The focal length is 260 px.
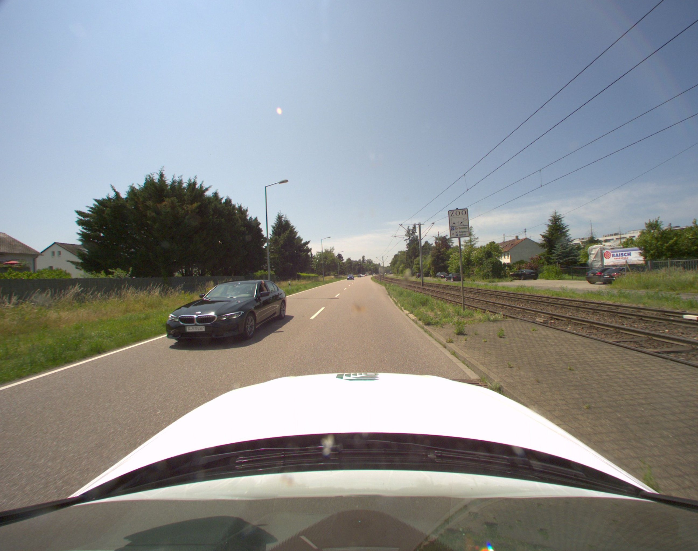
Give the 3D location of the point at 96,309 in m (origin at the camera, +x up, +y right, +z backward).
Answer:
(-1.35, -9.85, -10.01)

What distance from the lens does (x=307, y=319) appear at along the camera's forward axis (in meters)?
9.25

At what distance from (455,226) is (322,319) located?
541cm

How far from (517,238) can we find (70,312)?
88.9 meters

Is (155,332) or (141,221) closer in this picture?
(155,332)

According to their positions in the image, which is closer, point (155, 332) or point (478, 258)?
point (155, 332)

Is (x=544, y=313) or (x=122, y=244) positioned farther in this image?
(x=122, y=244)

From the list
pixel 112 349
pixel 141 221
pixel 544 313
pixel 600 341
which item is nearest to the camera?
pixel 600 341

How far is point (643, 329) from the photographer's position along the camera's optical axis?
6507 mm

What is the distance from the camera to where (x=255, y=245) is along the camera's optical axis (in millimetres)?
34609

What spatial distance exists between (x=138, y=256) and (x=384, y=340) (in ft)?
95.2

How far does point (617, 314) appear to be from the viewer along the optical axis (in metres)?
8.53

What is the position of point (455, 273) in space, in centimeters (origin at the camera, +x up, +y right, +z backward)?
(13, 1816, -4678)

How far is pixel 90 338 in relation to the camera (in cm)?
657

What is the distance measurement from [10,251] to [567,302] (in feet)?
193

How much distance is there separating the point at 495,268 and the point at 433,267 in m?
30.6

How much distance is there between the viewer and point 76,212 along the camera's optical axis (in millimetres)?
22821

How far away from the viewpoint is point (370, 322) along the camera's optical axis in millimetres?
8409

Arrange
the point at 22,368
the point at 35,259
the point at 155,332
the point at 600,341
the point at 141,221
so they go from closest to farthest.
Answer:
the point at 22,368
the point at 600,341
the point at 155,332
the point at 141,221
the point at 35,259

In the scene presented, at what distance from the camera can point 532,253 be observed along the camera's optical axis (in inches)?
2741

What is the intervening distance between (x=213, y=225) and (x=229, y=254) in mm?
3724

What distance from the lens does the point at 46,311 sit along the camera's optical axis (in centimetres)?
849

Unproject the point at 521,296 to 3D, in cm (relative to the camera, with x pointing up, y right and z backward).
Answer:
(-132, 1014, -1582)
